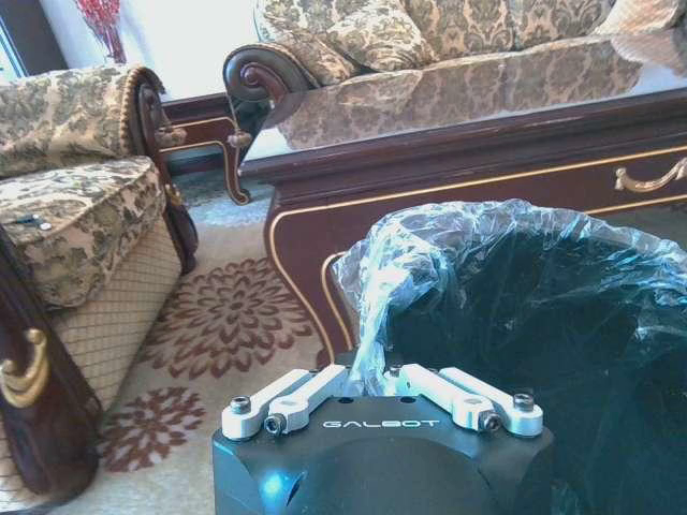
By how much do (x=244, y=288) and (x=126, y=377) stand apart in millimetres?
411

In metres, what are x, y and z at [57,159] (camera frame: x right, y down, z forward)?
(-0.752, -0.274, 1.095)

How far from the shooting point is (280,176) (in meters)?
0.64

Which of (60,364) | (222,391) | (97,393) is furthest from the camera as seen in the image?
(222,391)

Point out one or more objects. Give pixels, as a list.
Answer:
- crinkled plastic liner (430, 251)

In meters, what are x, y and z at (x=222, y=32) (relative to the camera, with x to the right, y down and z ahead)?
(-0.666, -1.265, 2.290)

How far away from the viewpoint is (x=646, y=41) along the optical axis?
46.61 inches

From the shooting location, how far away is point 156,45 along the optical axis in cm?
229.9

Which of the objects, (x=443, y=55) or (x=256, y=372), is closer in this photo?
(x=256, y=372)

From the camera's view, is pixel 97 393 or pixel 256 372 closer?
pixel 97 393

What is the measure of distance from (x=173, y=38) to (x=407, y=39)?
1.30m

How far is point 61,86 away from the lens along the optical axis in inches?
44.57

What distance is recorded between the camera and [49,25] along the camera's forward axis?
2.21 metres

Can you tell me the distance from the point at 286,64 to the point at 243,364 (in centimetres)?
118.2

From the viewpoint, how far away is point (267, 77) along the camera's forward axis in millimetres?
1616

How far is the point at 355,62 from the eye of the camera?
1898 mm

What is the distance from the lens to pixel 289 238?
71.6 centimetres

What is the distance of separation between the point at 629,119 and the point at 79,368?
103.3cm
